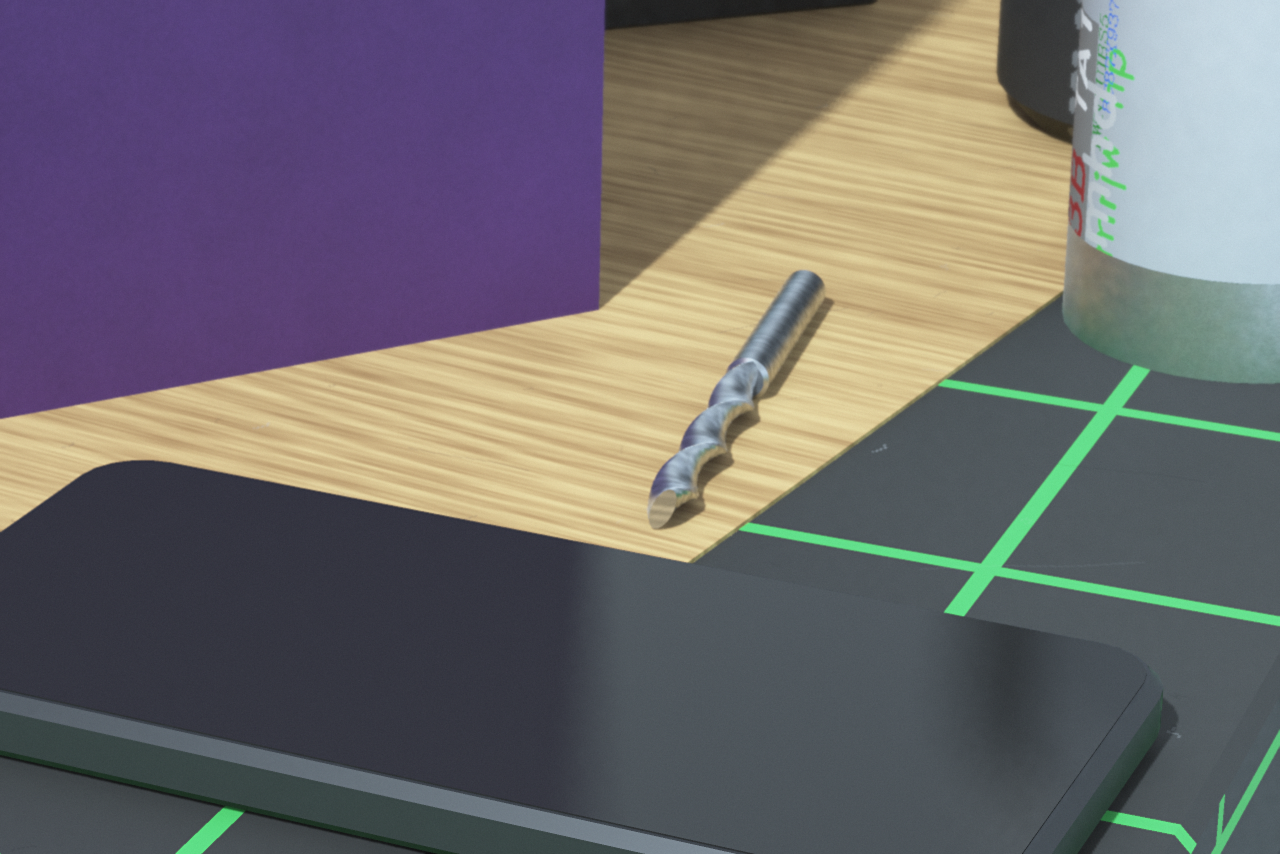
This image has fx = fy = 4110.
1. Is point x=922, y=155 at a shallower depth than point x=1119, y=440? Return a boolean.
False
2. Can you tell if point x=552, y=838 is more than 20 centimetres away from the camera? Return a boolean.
True
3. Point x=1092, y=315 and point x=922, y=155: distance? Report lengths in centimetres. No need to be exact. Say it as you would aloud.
Eight centimetres.
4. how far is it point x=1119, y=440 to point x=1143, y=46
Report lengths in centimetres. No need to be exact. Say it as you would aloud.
Six centimetres.
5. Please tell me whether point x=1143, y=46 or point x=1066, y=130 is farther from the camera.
Point x=1066, y=130.
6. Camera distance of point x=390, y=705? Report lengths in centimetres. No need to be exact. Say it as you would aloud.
Forty-six centimetres.
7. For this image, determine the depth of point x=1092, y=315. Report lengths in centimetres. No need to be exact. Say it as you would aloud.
Fifty-nine centimetres.
